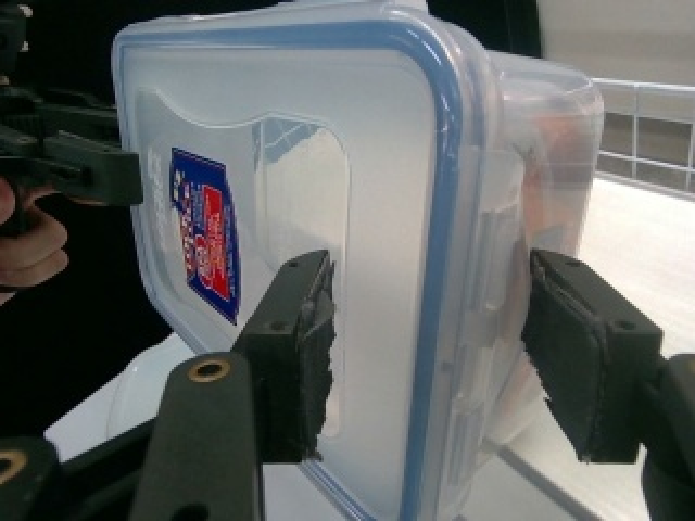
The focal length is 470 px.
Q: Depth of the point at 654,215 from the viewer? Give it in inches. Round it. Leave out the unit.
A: 8
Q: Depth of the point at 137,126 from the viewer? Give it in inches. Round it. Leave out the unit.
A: 9
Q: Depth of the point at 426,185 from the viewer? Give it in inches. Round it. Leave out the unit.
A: 3
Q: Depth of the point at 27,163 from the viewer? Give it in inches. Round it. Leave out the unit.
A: 9
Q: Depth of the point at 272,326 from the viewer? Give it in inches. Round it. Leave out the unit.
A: 3
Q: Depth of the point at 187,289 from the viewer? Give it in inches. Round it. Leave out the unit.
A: 9
